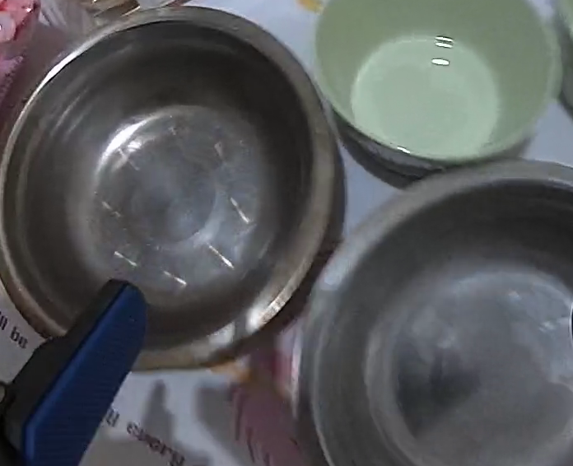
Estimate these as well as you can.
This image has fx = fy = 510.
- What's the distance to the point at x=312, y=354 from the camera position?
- 19.5cm
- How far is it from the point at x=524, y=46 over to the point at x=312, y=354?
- 17.7cm
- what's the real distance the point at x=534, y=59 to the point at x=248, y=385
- 21.2cm
